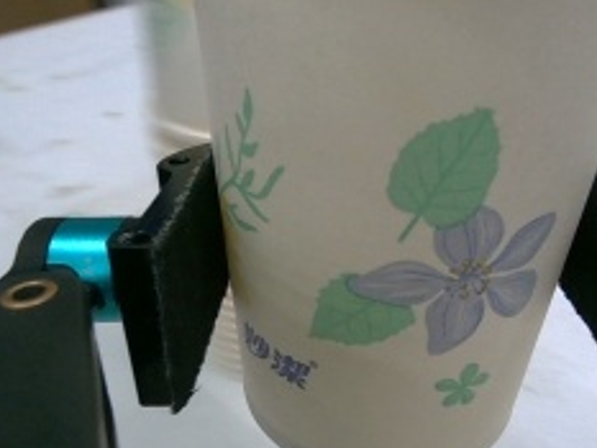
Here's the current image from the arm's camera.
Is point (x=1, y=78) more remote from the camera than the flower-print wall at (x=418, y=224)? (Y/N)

Y

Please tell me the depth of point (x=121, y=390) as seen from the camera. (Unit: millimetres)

Maybe 216 mm.

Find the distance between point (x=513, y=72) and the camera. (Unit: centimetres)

Estimated at 5.9 cm.

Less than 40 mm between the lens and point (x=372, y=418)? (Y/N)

N

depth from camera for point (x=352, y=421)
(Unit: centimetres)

Looks like 8.7 cm.

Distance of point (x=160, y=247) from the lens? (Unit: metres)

Roughly 0.074 m.

